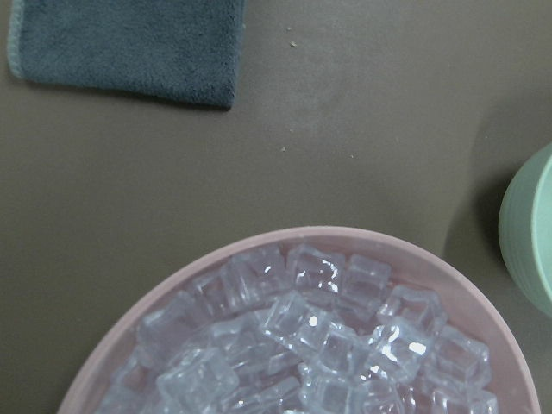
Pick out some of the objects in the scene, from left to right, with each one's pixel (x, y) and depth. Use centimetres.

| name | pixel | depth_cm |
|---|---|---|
| clear ice cube | [161, 333] | 17.0 |
| gray cloth | [179, 50] | 23.3 |
| clear ice cube | [203, 377] | 17.2 |
| clear ice cube | [212, 291] | 17.6 |
| clear ice cube | [256, 275] | 17.8 |
| clear ice cube | [302, 327] | 18.4 |
| clear ice cube | [309, 267] | 18.6 |
| clear ice cube | [322, 393] | 18.6 |
| clear ice cube | [342, 352] | 18.8 |
| clear ice cube | [365, 279] | 19.2 |
| clear ice cube | [401, 349] | 18.9 |
| clear ice cube | [416, 397] | 19.4 |
| clear ice cube | [423, 308] | 19.0 |
| clear ice cube | [458, 362] | 18.6 |
| pink bowl | [512, 384] | 17.7 |
| light green bowl | [525, 217] | 23.2 |

